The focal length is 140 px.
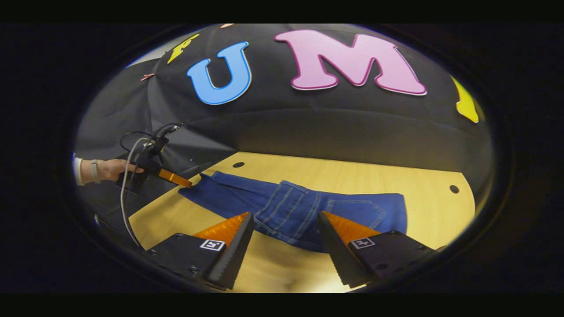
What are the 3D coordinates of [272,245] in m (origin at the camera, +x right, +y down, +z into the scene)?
(-0.021, 0.202, 0.249)

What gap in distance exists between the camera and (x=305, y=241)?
0.788 feet

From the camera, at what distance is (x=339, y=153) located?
47.1 cm

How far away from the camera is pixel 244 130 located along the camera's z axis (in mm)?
558

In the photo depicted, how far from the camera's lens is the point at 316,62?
0.893 ft

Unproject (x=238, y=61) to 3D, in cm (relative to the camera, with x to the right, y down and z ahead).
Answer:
(-14.8, -38.2, 33.7)

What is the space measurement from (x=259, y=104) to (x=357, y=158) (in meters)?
0.402

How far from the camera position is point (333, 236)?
3.77 inches

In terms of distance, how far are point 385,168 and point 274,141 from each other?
1.444 feet

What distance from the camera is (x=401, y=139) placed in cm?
30.9

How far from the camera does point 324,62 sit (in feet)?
0.863

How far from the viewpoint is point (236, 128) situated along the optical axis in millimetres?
562

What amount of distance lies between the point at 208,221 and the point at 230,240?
309mm

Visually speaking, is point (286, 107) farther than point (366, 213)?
Yes

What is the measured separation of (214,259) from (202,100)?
0.650 metres

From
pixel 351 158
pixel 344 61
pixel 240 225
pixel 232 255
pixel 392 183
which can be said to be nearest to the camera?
pixel 232 255

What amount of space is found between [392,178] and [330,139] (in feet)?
0.857

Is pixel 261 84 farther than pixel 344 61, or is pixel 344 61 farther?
pixel 261 84

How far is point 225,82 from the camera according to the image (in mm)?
411

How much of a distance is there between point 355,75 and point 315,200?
369 mm

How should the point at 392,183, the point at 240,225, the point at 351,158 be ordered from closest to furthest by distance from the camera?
the point at 240,225
the point at 392,183
the point at 351,158

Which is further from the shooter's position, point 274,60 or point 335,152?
point 335,152

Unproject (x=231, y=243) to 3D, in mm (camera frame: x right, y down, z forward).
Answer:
(-39, 70, 85)
